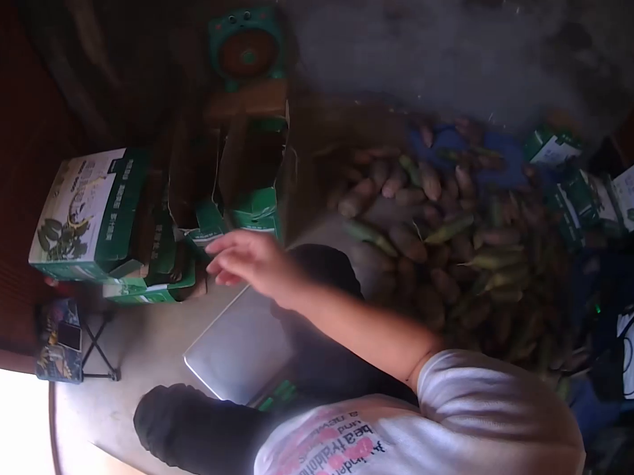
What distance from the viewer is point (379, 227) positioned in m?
0.94

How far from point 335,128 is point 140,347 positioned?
1.19 metres

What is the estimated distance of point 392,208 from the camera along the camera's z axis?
3.206 ft

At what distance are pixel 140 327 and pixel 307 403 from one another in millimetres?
622

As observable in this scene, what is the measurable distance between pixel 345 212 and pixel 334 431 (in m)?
0.78

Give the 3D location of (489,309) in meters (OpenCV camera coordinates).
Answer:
(0.534, 0.219, 0.711)

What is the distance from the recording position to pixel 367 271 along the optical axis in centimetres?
82.9

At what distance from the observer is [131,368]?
69.9 centimetres

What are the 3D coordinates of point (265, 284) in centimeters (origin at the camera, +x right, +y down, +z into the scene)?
(-5.7, 5.1, 29.8)

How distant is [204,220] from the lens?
2.204 feet

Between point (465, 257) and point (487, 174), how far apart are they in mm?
565

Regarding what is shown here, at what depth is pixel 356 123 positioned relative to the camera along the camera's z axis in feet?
3.96

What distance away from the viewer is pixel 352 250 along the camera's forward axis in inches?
34.12

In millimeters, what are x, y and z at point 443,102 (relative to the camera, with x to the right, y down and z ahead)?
(698, -754, 1276)

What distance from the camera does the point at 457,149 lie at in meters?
1.17

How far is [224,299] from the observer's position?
0.86 m
